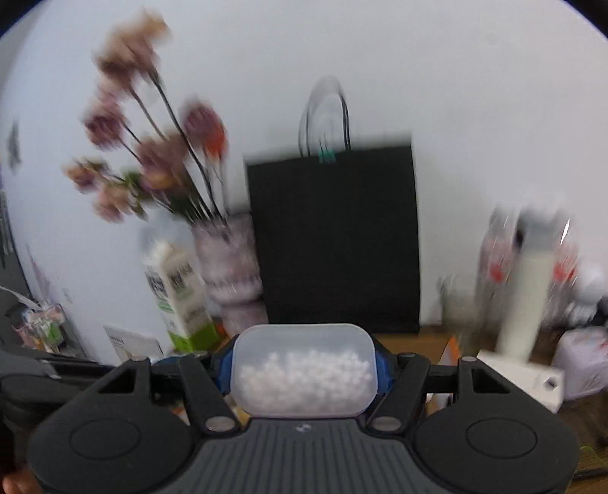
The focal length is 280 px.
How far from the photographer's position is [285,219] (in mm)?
413

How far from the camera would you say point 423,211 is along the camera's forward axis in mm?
436

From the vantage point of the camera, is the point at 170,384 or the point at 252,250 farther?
the point at 252,250

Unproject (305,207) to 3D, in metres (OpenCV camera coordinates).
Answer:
(-0.001, -0.095, 0.397)

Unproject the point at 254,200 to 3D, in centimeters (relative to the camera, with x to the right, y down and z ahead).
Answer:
(-7.9, -11.2, 41.8)

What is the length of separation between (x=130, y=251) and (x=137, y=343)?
42.1 centimetres

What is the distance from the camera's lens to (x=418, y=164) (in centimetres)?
40.8

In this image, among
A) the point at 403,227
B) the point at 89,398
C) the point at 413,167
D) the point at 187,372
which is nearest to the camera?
the point at 89,398

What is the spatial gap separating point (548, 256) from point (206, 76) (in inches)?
26.15

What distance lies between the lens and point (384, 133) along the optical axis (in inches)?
15.96

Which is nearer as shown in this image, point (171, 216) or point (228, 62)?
point (228, 62)

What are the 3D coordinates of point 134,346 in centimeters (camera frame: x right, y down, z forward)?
(-69.4, 29.4, 97.2)

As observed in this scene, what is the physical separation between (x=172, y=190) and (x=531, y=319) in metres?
0.538

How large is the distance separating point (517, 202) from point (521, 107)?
6.50 inches

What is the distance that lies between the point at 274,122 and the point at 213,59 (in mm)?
210

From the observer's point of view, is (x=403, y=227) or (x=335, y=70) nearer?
(x=403, y=227)

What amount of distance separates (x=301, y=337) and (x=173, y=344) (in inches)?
20.40

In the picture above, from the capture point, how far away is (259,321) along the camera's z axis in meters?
0.533

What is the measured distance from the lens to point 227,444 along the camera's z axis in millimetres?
48

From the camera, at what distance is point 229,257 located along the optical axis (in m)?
0.464

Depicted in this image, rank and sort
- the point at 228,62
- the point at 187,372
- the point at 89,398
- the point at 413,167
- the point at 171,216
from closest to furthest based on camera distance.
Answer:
the point at 89,398
the point at 187,372
the point at 413,167
the point at 228,62
the point at 171,216

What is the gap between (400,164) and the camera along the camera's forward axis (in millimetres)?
319

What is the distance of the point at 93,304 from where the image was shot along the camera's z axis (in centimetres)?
100.9
